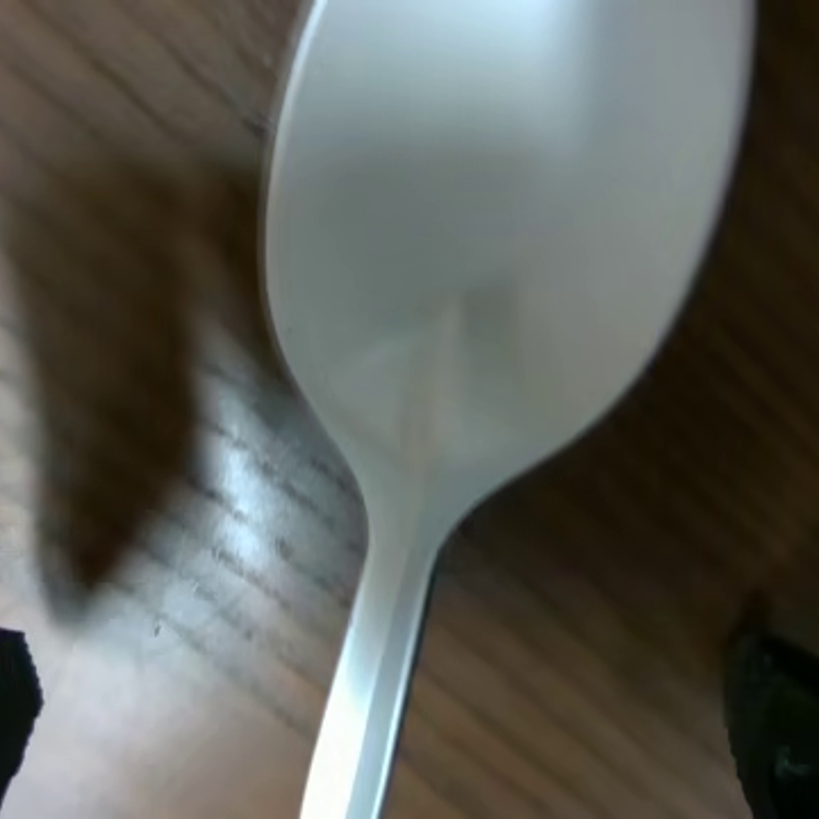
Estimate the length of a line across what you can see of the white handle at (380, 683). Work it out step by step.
Physical size ≈ 1.0 cm
Edge pixels: (334, 674), (406, 689)
Size in the image = √((406 − 334)² + (689 − 674)²) = 74 px
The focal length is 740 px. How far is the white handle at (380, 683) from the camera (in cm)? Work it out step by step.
Distance = focal length × physical size ÷ size in the image = 740 × 1.0 ÷ 74 = 10.0 cm
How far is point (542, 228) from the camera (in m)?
0.070
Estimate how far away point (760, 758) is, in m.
0.087
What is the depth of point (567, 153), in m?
0.066
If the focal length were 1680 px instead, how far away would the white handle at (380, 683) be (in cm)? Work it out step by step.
Distance = focal length × physical size ÷ size in the image = 1680 × 1.0 ÷ 74 = 22.7 cm
